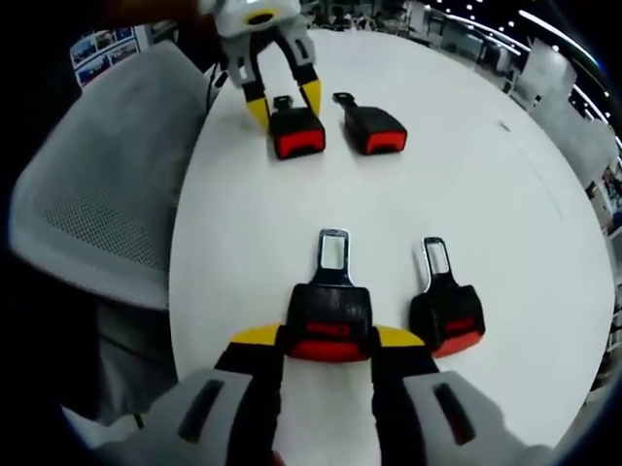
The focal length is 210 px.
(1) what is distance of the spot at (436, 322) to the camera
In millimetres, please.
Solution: 102 millimetres
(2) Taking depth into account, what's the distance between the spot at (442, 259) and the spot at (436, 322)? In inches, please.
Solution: 2.4 inches
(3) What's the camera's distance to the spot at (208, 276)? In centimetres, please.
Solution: 14.1 centimetres
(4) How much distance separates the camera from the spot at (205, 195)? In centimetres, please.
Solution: 17.7 centimetres
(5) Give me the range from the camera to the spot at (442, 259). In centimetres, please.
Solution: 14.4 centimetres
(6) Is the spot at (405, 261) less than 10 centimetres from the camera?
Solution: nope
